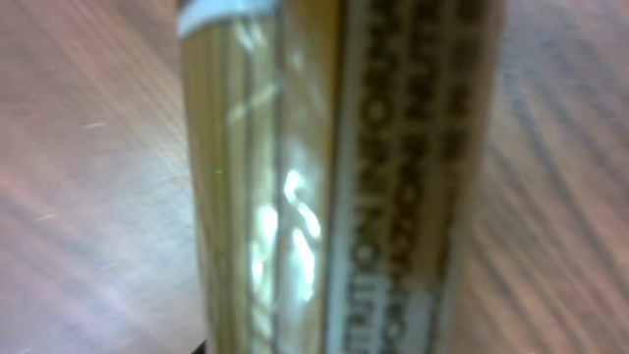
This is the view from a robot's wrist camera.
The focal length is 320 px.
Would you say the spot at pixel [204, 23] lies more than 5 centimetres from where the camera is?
yes
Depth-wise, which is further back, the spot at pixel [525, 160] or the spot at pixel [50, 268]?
spot at pixel [50, 268]
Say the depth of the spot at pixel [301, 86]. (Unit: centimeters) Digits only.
10.1
